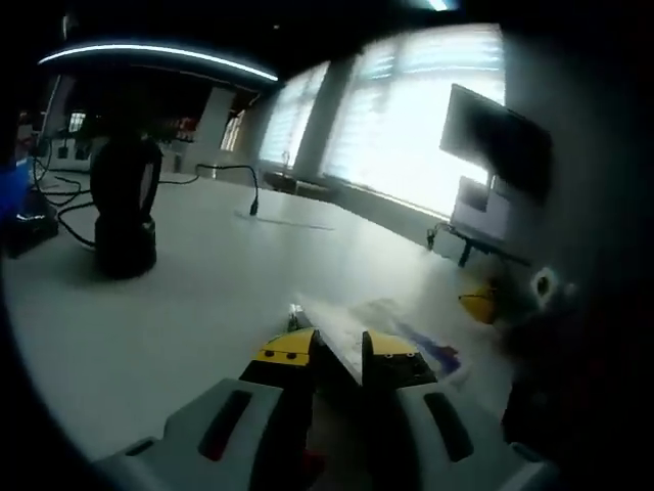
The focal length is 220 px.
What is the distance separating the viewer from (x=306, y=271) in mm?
341

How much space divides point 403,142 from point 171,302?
1.792 meters

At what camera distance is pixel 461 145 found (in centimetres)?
75.3

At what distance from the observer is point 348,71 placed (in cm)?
207.2

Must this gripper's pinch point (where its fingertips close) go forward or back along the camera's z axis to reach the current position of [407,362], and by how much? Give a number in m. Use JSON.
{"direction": "back", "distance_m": 0.050}

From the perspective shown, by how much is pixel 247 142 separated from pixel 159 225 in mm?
5123

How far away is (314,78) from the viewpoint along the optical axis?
2.695 m

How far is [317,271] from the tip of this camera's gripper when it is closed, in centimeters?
23.0

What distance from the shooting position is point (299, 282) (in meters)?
0.297

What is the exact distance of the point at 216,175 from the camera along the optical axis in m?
1.038

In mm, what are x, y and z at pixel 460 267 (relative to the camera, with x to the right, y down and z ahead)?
(498, 114, 734)

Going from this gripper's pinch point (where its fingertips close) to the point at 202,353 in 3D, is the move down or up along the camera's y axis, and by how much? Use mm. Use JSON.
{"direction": "down", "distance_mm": 38}

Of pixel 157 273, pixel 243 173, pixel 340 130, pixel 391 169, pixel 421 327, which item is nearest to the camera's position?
pixel 157 273

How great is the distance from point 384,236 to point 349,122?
1.700 m

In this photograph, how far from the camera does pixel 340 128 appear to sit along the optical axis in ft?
7.079

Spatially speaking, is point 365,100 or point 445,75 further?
point 365,100

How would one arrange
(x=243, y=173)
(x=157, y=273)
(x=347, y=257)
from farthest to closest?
(x=243, y=173), (x=347, y=257), (x=157, y=273)

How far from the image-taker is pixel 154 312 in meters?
0.139

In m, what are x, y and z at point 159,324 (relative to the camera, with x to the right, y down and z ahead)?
(-0.148, 0.074, 0.130)

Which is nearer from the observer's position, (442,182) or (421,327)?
(421,327)

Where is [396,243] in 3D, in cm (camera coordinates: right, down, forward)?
(24.4, 2.1, 80.0)

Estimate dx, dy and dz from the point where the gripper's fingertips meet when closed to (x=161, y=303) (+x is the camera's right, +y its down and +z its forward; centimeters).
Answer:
(-16.3, 1.2, 3.0)

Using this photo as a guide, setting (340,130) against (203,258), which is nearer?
(203,258)

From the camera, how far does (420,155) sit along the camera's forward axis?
145.1cm

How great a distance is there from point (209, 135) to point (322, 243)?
5.011 metres

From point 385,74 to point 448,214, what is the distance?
5.187ft

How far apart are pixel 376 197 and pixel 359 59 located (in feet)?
6.122
